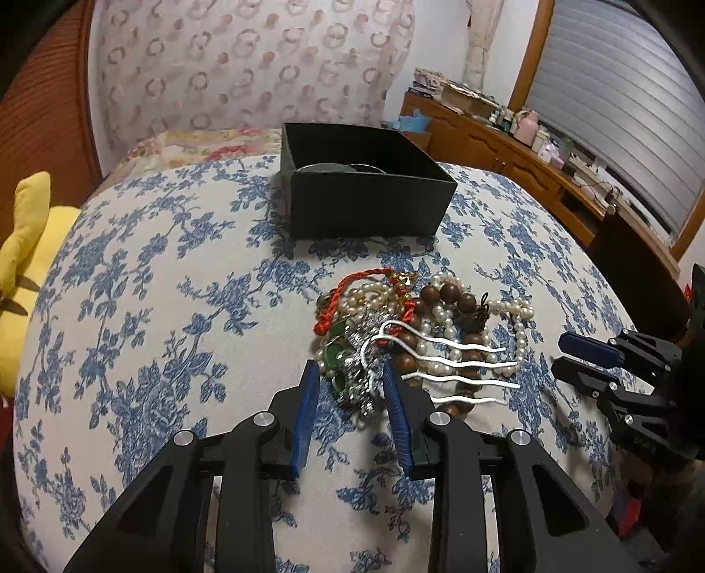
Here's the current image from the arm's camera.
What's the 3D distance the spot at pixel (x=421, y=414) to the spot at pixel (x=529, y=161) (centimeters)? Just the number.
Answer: 154.0
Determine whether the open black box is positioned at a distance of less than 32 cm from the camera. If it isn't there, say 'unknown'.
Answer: Yes.
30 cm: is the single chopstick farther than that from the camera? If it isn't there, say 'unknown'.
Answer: unknown
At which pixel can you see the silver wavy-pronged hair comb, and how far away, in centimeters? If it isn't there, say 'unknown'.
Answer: (x=471, y=363), 14.9 cm
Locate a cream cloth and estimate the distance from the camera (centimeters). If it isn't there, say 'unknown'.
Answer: (x=146, y=282), 15.0 cm
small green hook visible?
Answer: No.
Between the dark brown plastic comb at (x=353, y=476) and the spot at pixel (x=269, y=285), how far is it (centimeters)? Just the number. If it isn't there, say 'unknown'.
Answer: unknown
